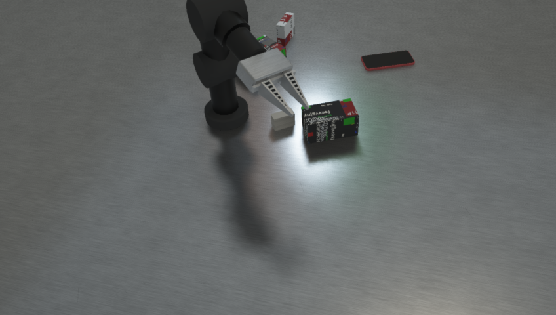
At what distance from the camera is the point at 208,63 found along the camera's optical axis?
45.89 inches

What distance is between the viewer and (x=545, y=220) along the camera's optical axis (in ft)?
3.390

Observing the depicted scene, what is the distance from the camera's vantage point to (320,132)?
48.08 inches

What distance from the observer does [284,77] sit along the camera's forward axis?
3.082 ft

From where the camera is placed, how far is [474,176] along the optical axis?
113.2 cm

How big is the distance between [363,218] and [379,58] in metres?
0.601

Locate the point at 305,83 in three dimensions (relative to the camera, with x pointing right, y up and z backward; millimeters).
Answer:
(78, 210, -1421)

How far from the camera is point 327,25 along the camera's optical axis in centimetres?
164.0

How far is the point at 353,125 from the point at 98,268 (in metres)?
0.664

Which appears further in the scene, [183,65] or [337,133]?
[183,65]

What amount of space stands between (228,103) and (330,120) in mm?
265

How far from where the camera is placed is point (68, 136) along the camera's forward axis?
1319 millimetres

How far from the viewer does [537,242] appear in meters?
0.996

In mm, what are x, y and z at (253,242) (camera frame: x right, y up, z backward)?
(-51, -177, -1038)

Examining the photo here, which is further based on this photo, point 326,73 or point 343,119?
point 326,73

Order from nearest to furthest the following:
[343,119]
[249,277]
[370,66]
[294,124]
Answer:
[249,277], [343,119], [294,124], [370,66]

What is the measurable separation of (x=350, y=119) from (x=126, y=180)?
55.6cm

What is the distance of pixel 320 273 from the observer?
0.974 m

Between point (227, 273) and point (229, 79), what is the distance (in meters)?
0.483

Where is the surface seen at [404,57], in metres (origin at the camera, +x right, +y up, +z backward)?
(0.372, 0.295, -1.470)

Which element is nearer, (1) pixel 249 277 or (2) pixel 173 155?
(1) pixel 249 277

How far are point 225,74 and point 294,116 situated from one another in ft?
0.678

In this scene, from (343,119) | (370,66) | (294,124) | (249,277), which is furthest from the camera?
(370,66)
